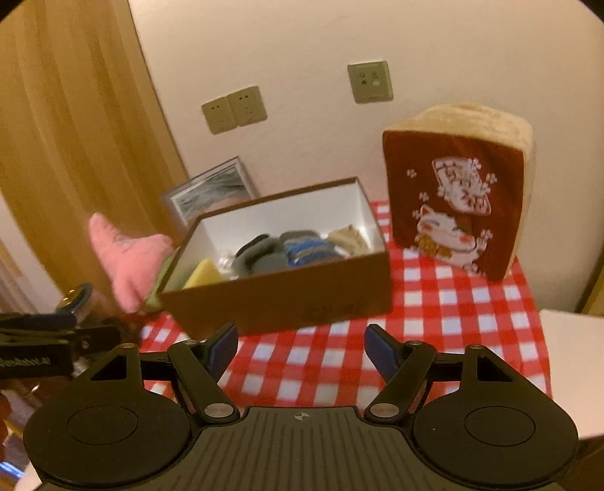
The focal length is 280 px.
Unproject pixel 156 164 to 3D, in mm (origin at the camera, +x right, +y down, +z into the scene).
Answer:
(-397, -261, 662)

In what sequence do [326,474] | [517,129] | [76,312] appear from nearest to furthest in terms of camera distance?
[326,474], [517,129], [76,312]

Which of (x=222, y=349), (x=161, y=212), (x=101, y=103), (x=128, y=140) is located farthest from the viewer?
(x=161, y=212)

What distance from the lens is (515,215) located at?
296 mm

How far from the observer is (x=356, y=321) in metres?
0.412

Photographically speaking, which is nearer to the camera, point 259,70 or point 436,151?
point 436,151

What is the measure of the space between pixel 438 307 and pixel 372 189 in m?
0.371

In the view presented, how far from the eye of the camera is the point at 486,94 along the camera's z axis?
42.5 cm

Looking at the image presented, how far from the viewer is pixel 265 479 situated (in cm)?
3.7

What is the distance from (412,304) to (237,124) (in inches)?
22.86

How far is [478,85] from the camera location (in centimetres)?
41.9

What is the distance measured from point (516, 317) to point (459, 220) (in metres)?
0.172

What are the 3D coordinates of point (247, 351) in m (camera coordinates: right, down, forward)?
(-0.084, 0.140, 0.415)

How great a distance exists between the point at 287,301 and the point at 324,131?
1.379 ft

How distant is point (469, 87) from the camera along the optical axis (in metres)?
0.431

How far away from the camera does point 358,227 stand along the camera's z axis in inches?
23.28

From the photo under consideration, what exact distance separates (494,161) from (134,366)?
1.306 ft

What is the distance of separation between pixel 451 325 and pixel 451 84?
47.7 centimetres

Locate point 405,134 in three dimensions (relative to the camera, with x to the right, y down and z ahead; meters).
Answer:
(0.151, -0.185, 0.366)

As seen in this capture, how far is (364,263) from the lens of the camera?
1.132 feet

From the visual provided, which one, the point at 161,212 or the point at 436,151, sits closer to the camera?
the point at 436,151

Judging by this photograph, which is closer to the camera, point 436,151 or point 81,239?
point 436,151

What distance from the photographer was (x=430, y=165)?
366 millimetres
